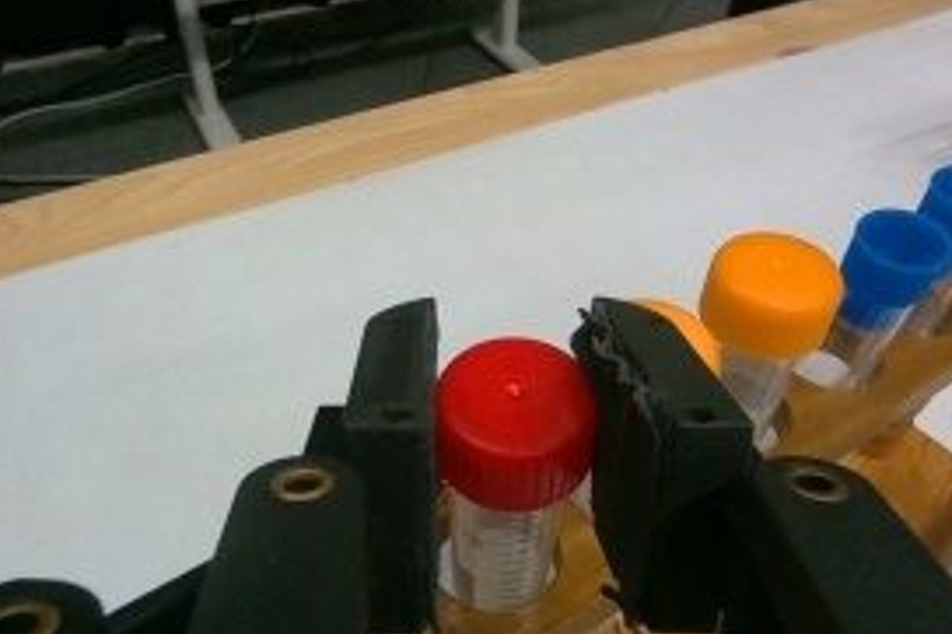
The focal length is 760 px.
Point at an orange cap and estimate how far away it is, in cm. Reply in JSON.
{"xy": [771, 285], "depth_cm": 12.1}
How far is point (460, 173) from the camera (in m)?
0.380
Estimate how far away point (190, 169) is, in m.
0.424
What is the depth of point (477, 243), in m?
0.339
